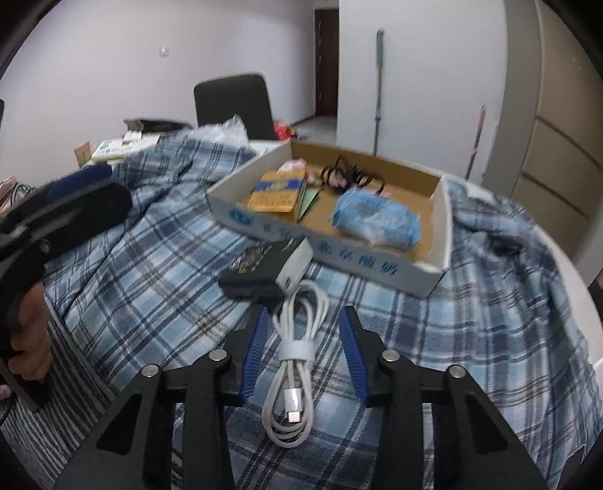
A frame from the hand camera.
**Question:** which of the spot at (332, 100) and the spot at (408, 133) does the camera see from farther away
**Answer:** spot at (332, 100)

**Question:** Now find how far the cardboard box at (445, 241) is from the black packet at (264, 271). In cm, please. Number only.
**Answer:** 15.6

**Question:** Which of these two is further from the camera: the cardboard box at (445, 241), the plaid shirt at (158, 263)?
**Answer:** plaid shirt

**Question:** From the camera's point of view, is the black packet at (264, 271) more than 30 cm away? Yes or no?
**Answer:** No.

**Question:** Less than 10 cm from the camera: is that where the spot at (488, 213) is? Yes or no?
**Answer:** No.

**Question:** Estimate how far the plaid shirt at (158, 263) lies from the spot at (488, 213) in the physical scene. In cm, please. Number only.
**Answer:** 39.7

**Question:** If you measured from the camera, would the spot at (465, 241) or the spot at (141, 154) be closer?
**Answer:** spot at (465, 241)

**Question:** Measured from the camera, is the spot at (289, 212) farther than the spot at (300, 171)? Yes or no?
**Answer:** No.

